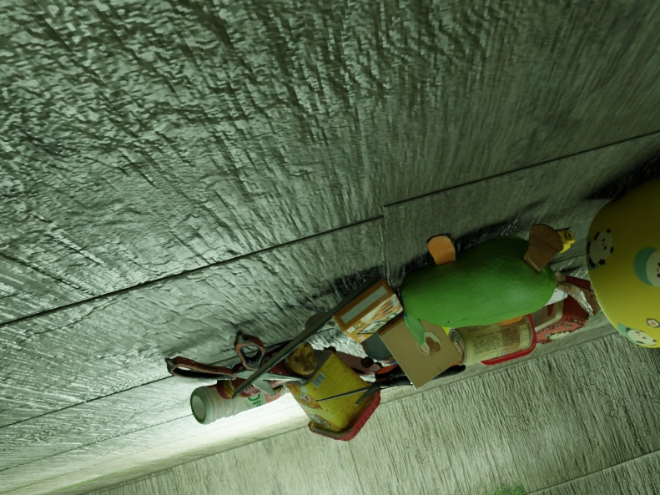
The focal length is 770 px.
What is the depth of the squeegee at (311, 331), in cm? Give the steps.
Opposite edges: (230, 396), (386, 279)
Actual size: about 26.5 cm
Apparent size = sqrt((386 - 230)^2 + (396 - 279)^2) = 195 px
Depth = focal length * actual size / apparent size = 770 * 26.5 / 195 = 104.6 cm
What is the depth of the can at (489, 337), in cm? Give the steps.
Opposite edges: (452, 342), (533, 326)
Actual size: about 12.1 cm
Apparent size = sqrt((533 - 452)^2 + (342 - 326)^2) = 83 px
Depth = focal length * actual size / apparent size = 770 * 12.1 / 83 = 112.3 cm
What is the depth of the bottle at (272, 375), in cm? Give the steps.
Opposite edges: (225, 396), (319, 350)
Actual size: about 16.4 cm
Apparent size = sqrt((319 - 225)^2 + (396 - 350)^2) = 105 px
Depth = focal length * actual size / apparent size = 770 * 16.4 / 105 = 120.3 cm
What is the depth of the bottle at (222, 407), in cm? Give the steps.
Opposite edges: (193, 415), (282, 386)
Actual size: about 16.8 cm
Apparent size = sqrt((282 - 193)^2 + (415 - 386)^2) = 94 px
Depth = focal length * actual size / apparent size = 770 * 16.8 / 94 = 137.6 cm
